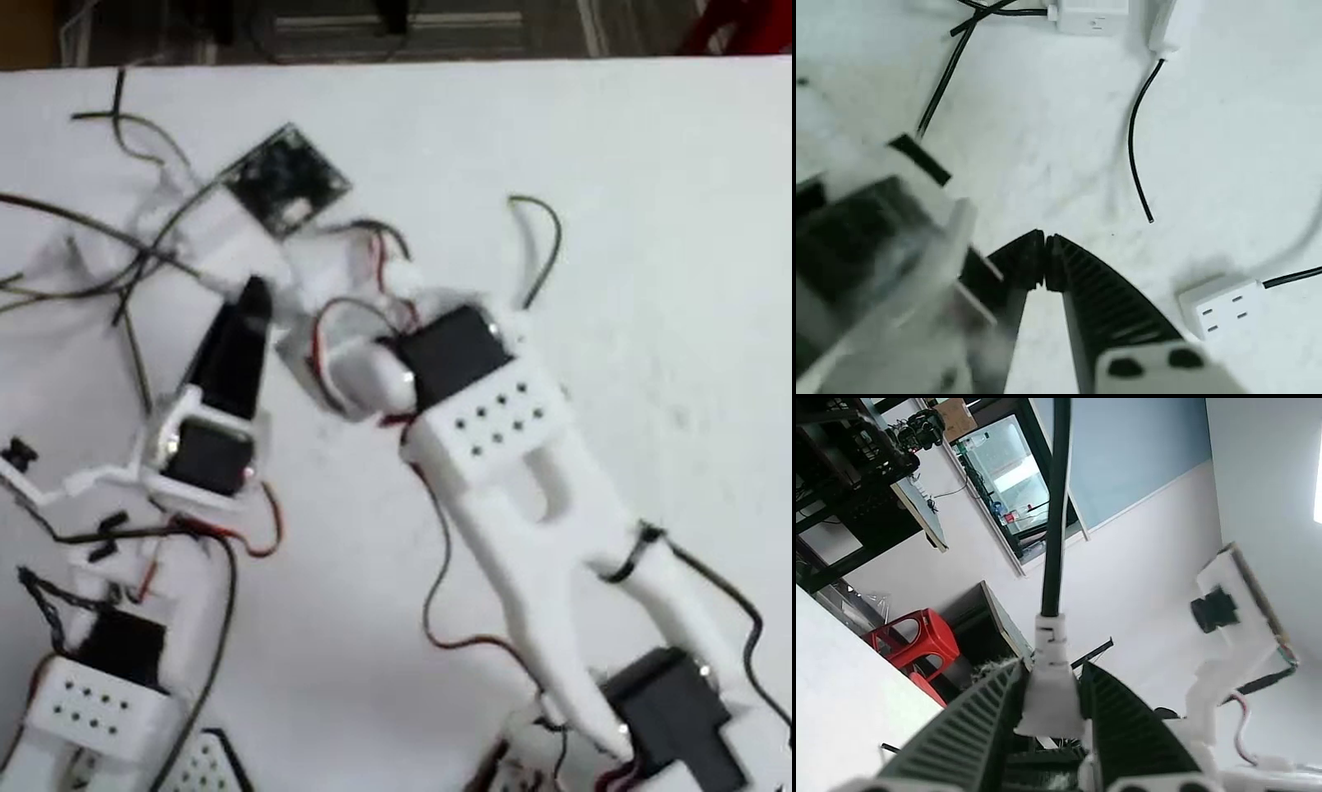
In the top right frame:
**Question:** Tell me which of the socket seen at column 1218, row 309 and the spot at pixel column 1068, row 299 is more distant from the lens.
**Answer:** the socket seen at column 1218, row 309

**Question:** Quick one: depth of the desk seen at column 1059, row 140 in cm? Write numbers in words.
**Answer:** twenty-seven centimetres

**Question:** How far back from the lens is the spot at pixel column 1300, row 183 in cm? Write numbers in words.
**Answer:** twenty-eight centimetres

**Question:** Estimate the camera's range to the spot at pixel column 1286, row 274. Use cm. Write numbers in words.
**Answer:** twenty-seven centimetres

**Question:** Checking: how far is the spot at pixel column 1032, row 14 from the desk seen at column 1059, row 140 in cm? Write numbers in words.
**Answer:** ten centimetres

**Question:** Where along the depth axis is the spot at pixel column 922, row 116, counting from the camera in cm? Write numbers in words.
**Answer:** twenty-seven centimetres

**Question:** Guess how far the spot at pixel column 1299, row 62 is from the lens. Use cm. Write numbers in words.
**Answer:** twenty-nine centimetres

